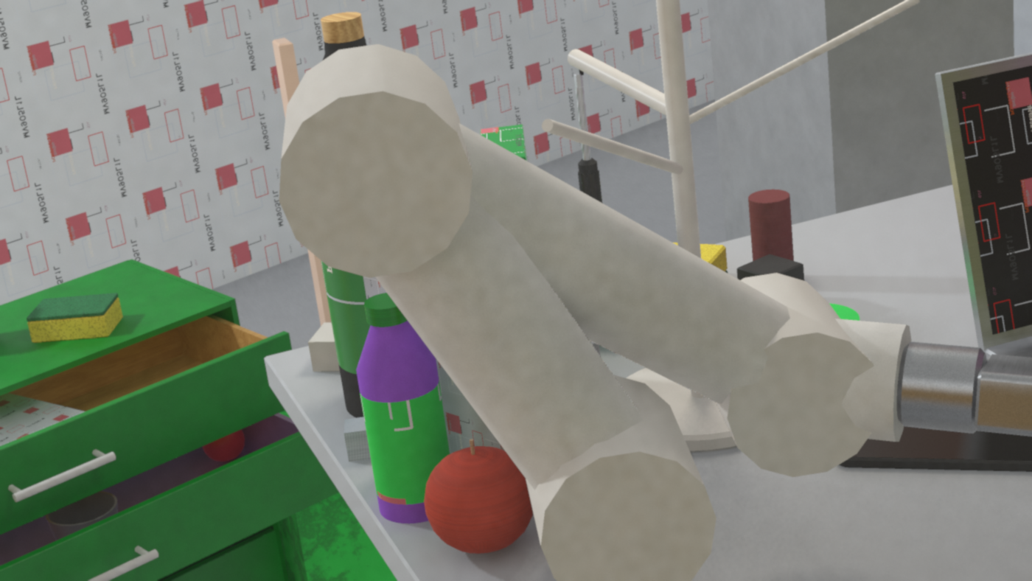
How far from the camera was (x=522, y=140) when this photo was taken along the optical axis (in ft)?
4.74

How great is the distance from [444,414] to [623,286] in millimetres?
336

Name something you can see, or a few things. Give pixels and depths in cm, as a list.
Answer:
- cylinder [771, 224]: 149.1 cm

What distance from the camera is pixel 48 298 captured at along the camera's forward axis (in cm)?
259.2

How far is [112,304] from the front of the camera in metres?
2.44

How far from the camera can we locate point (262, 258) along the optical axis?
4407 mm

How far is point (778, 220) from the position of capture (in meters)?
1.49

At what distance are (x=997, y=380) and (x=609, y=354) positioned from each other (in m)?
0.50

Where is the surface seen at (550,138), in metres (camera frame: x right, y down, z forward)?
(0.098, -0.435, 4.973)

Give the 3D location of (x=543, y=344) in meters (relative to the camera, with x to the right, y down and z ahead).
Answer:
(0.014, 0.027, 0.870)

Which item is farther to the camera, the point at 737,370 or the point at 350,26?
the point at 350,26

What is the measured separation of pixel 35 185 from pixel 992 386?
3.30m

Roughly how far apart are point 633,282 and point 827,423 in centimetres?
16.6

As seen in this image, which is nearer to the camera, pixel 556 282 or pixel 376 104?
pixel 376 104

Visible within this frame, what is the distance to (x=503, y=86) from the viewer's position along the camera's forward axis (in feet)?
15.80

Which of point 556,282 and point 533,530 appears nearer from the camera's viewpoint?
point 556,282

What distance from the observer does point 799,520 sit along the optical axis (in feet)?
3.74

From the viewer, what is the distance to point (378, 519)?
1208mm
